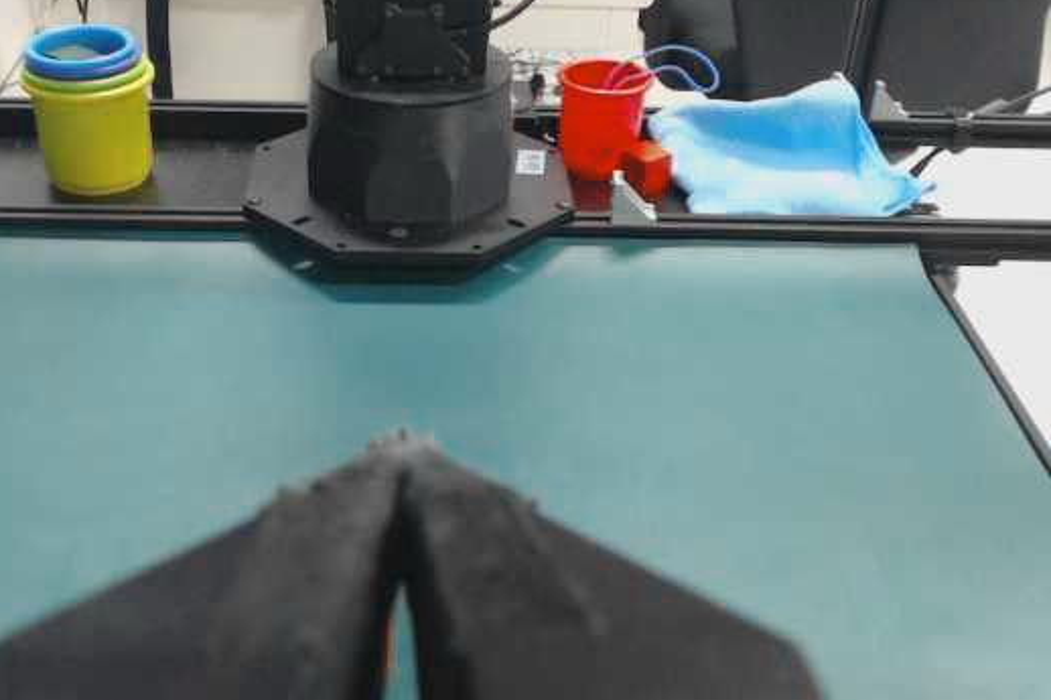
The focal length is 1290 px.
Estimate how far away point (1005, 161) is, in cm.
102.8
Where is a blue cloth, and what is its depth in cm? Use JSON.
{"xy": [778, 151], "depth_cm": 98.3}
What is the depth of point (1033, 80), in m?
1.722
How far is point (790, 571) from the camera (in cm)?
56.6
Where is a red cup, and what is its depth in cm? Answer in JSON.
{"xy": [605, 116], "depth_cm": 91.8}
